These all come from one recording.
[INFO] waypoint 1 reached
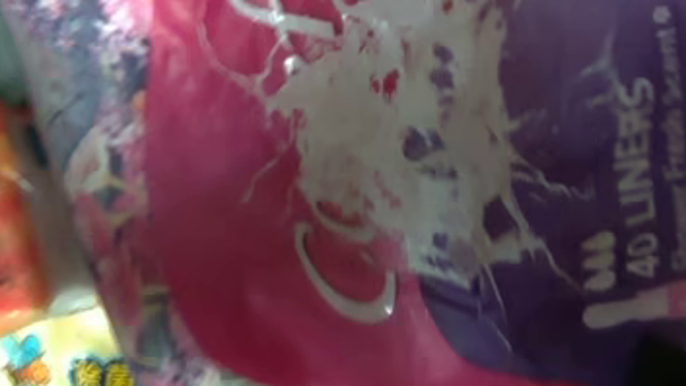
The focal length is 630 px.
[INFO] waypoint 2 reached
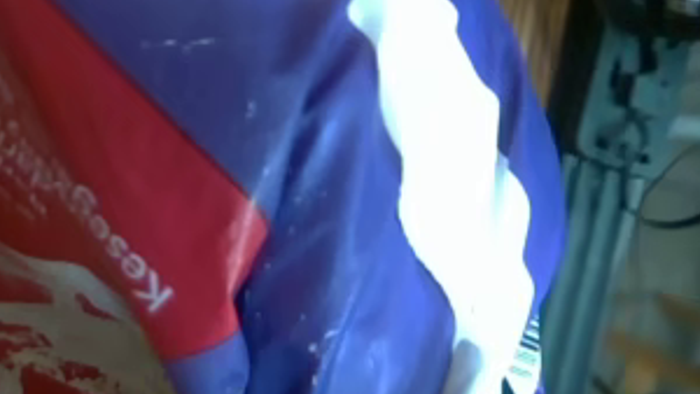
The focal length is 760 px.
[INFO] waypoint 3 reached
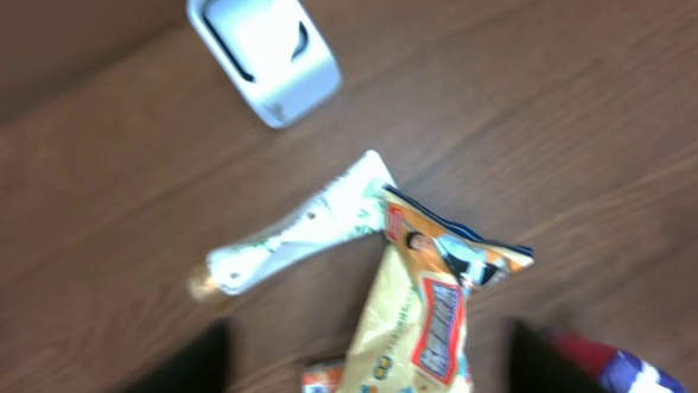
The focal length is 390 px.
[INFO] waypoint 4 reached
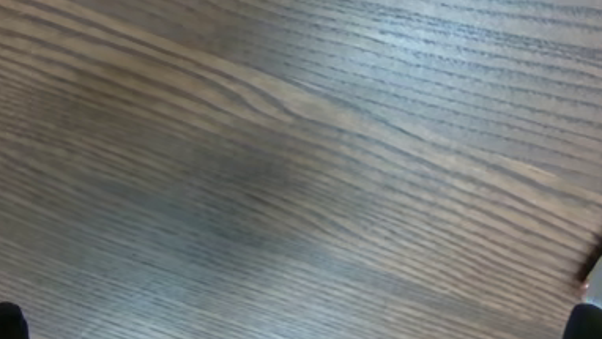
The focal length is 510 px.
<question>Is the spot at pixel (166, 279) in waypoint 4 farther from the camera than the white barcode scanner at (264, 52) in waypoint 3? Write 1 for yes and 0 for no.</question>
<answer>0</answer>
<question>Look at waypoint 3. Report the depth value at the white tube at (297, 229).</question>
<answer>34.9 cm</answer>
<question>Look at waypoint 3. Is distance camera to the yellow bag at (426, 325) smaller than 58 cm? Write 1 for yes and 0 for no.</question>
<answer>1</answer>
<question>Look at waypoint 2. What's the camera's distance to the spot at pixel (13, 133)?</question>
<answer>7.9 cm</answer>
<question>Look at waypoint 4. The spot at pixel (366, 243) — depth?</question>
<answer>25.0 cm</answer>
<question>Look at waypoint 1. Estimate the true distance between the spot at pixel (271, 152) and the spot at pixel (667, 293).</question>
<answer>6.1 cm</answer>
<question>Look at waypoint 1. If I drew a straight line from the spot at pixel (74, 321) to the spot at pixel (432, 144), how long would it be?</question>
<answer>11.8 cm</answer>
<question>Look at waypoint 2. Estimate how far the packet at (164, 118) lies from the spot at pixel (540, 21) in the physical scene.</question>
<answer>34.0 cm</answer>
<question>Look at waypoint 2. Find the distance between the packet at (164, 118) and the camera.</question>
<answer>7.0 cm</answer>
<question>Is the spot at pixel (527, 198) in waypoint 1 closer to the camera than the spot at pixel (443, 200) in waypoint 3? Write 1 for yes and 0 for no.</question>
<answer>1</answer>
